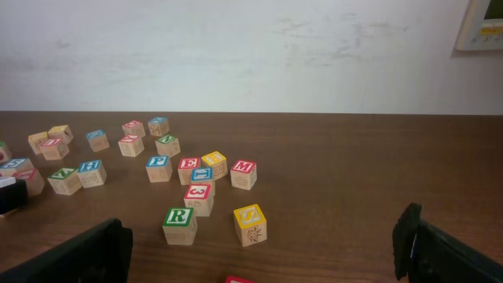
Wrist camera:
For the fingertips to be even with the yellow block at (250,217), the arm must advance 157 mm.
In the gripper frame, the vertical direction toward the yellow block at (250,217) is down.
